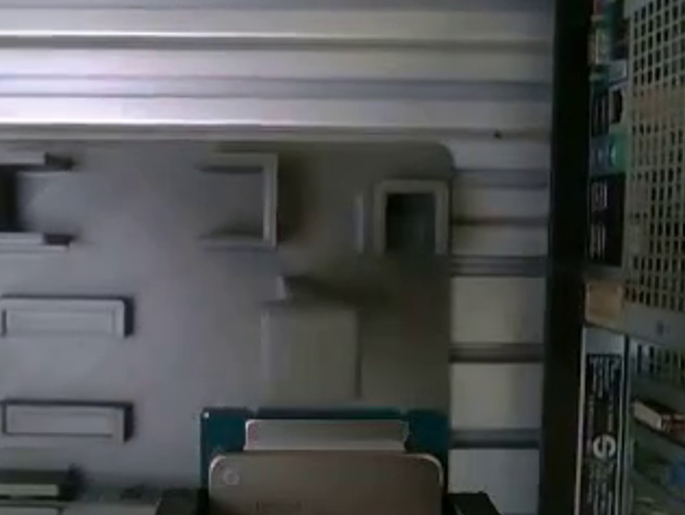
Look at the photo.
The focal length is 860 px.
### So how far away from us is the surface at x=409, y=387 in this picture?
About 15.2 in from the camera.

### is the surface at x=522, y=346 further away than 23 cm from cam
Yes.

